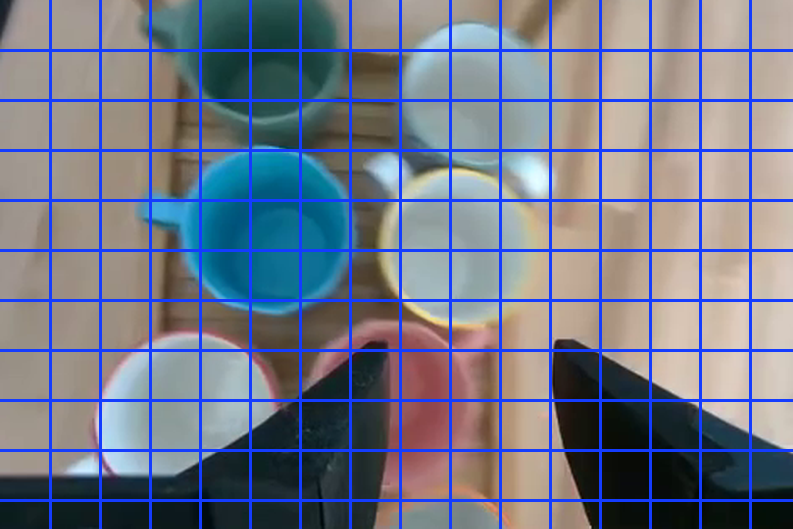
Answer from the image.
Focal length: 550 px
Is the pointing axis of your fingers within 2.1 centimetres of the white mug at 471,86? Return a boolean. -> false
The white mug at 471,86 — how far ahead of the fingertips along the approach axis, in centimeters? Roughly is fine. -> about 26 centimetres
